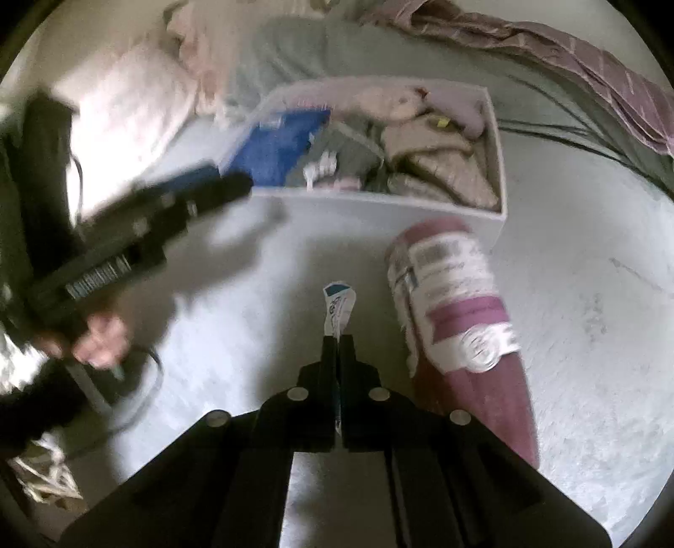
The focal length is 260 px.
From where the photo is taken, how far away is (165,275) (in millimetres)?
227

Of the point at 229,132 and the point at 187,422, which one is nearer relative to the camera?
the point at 187,422

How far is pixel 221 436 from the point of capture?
5.8 centimetres

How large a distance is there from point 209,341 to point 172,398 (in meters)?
0.058

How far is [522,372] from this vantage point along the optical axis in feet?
0.261

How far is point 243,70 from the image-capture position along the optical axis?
0.306 meters

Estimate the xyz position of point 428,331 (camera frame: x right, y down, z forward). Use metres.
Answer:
(0.038, 0.022, 0.098)

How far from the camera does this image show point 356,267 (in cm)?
17.4

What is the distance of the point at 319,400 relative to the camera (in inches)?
3.05

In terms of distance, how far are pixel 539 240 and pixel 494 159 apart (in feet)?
0.231

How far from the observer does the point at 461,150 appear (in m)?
0.151

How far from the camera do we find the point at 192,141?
42.2 cm

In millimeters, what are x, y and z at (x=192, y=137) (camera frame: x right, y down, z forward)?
(-310, -306, 441)

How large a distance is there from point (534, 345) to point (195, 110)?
0.769m

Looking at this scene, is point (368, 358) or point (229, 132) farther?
point (229, 132)

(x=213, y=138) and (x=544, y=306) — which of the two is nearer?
(x=544, y=306)

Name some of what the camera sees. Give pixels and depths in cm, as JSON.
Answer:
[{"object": "maroon roll", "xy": [455, 304], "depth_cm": 9.6}, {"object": "box", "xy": [379, 202], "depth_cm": 15.6}]

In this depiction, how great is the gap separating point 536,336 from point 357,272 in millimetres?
126
